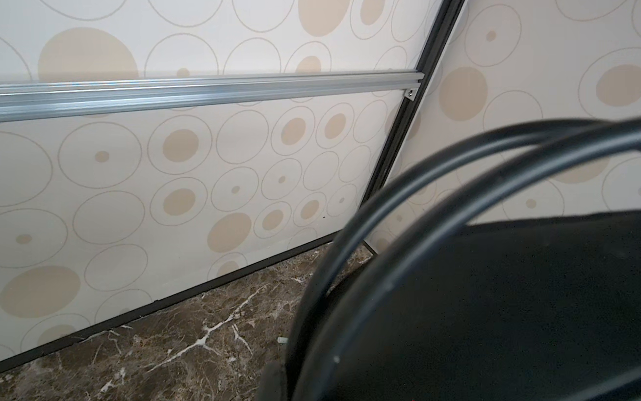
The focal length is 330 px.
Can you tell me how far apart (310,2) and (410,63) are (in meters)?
0.33

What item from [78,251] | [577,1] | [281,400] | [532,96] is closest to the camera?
[281,400]

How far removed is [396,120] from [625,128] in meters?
0.80

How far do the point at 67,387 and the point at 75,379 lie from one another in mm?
14

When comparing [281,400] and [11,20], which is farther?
[11,20]

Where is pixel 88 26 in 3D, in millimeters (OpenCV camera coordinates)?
(-261, -183, 343)

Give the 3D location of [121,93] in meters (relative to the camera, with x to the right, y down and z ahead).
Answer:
(-0.242, -0.122, 0.376)

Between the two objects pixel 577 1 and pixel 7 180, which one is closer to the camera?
pixel 7 180

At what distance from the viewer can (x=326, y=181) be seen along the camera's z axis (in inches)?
32.15

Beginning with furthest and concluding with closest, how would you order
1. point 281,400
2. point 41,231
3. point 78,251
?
point 78,251 > point 41,231 > point 281,400

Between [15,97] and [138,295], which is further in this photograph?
[138,295]

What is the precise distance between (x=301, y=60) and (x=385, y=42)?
20.1cm

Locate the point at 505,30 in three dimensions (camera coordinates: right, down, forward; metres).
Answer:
(0.347, -0.302, 0.648)

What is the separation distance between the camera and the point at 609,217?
82 millimetres

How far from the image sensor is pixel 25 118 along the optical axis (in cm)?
32.5

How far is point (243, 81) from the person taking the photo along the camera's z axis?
1.595 feet

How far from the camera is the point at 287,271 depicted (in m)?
0.80

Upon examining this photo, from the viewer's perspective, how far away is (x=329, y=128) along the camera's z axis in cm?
70.5

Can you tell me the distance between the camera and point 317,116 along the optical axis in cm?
66.2

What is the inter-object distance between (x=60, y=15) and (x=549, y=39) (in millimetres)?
732

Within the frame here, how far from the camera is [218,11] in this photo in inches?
16.64

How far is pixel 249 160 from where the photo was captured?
2.031ft

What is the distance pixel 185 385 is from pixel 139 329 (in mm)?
135
